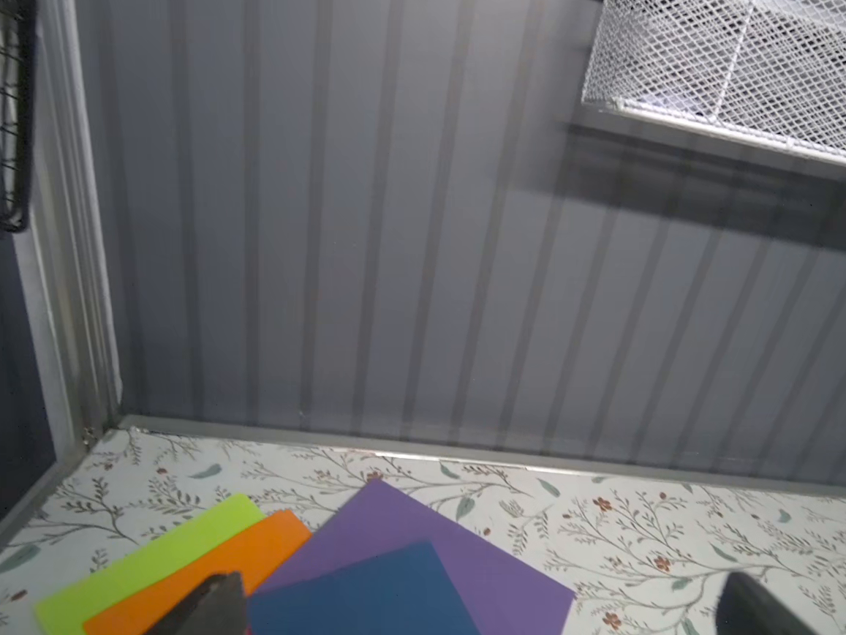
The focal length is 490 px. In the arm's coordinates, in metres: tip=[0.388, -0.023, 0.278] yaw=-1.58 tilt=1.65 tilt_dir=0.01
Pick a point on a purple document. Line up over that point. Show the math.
Purple document: pixel (515, 600)
Going straight down, the gripper lands: below the picture
Error right in the picture ≈ 0.085 m
Error up in the picture ≈ 0.223 m
Picture right, in the arm's axes = (cos(yaw), sin(yaw)) = (cos(-1.58), sin(-1.58)) = (-0.009, -1.000)
Picture up, in the arm's axes = (-sin(yaw), cos(yaw)) = (1.000, -0.009)
Move = error right × picture right + error up × picture up = 0.085 × (-0.009, -1.000) + 0.223 × (1.000, -0.009) = (0.222, -0.087) m
New position = tip + move = (0.388, -0.023) + (0.222, -0.087) = (0.610, -0.110) m
Distance to move = √(0.222² + (-0.087)²) = 0.238 m
Lined up before the move (within 0.02 m)? 0.238 ≥ 0.02, so no
